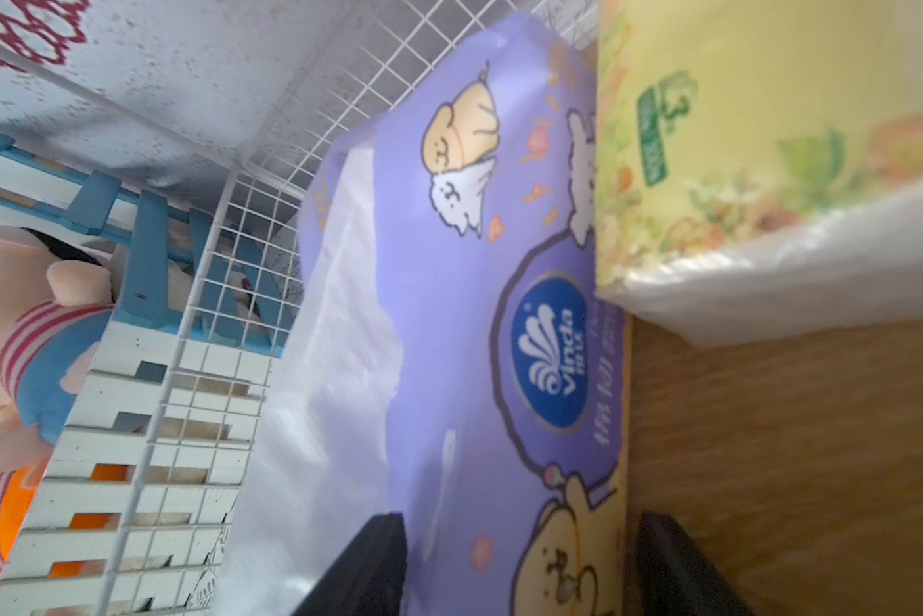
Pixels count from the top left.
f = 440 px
If you compare the yellow-orange tissue pack at 877,139 and the purple pack at 505,421, the one nearest the gripper jaws is the purple pack.
